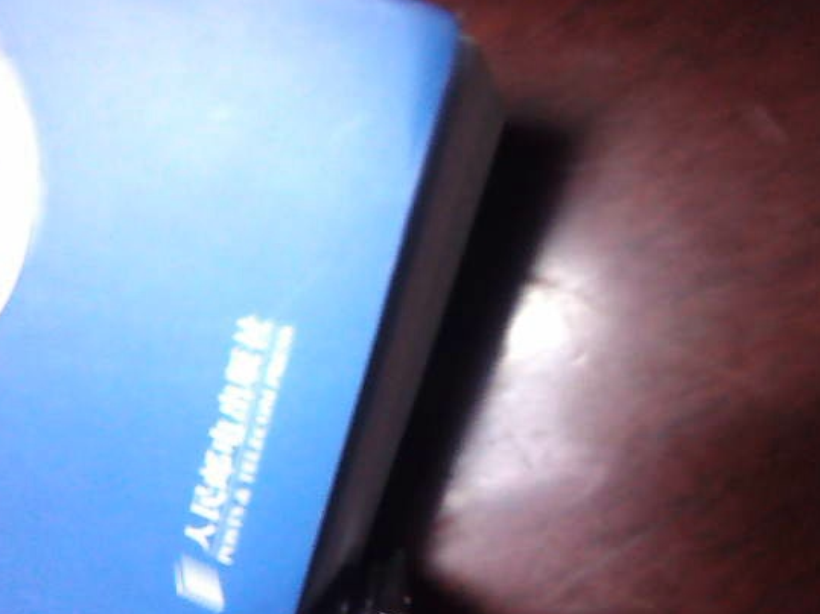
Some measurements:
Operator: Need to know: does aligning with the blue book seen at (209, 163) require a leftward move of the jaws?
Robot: Yes
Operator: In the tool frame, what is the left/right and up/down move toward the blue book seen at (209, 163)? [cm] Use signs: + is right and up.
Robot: (-1.4, 5.7)
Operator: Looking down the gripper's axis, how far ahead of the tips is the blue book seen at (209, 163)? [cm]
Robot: 0.7
